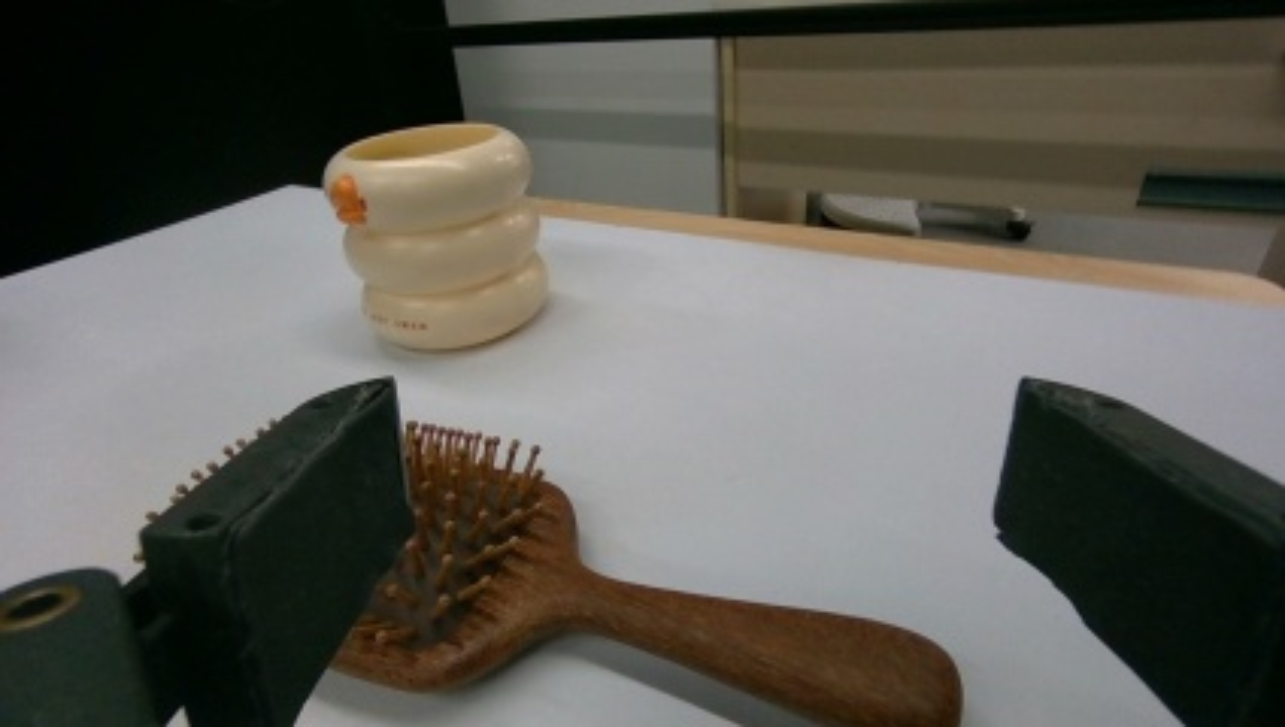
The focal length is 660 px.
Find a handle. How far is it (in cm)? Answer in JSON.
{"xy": [850, 670], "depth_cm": 15.7}
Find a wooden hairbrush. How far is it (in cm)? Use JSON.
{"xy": [489, 586], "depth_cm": 18.8}
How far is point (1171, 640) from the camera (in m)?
0.069
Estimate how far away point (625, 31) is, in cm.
117.1
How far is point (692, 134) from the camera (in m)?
1.518
